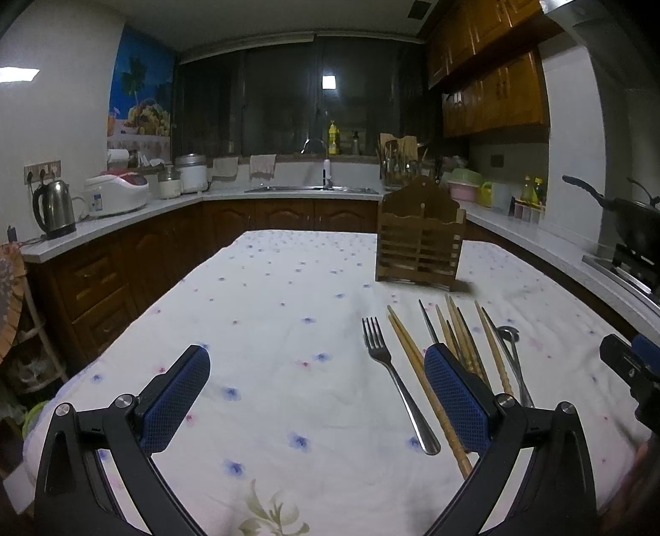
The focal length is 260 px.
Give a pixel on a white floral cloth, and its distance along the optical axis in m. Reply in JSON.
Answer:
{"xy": [286, 290], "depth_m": 0.396}

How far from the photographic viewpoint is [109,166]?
3.570ft

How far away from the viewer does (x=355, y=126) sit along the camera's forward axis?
1.892 metres

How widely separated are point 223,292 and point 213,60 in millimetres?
2535

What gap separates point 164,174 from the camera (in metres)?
1.371

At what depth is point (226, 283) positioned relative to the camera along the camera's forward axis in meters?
0.402

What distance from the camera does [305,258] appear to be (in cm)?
53.2

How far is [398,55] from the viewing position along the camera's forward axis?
5.401 feet

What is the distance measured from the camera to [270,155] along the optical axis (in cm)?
182.0

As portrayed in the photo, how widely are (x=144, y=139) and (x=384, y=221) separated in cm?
213.6

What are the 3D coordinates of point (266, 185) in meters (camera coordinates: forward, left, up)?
(1.924, 0.487, 0.646)

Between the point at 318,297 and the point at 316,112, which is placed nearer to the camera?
the point at 318,297

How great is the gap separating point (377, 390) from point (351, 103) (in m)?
2.191

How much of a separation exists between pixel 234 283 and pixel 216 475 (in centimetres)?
31.9

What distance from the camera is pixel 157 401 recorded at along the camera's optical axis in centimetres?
6.0

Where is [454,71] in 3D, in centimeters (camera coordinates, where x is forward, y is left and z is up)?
(116.6, -81.5, 125.3)

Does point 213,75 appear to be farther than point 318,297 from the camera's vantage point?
Yes

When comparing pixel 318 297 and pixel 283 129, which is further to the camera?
pixel 283 129
